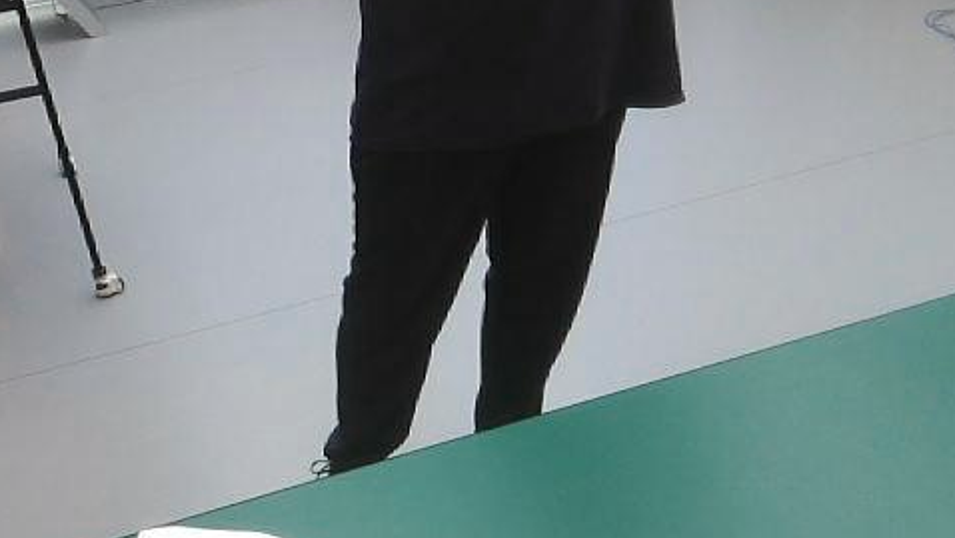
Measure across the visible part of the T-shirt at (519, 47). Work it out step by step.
Actual size ≈ 38.7 cm
Opposite edges: (360, 47), (676, 47)
Apparent size = 676 - 360 = 316 px
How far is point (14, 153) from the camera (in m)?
3.518
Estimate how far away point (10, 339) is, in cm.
245.6
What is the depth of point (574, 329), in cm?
215.8
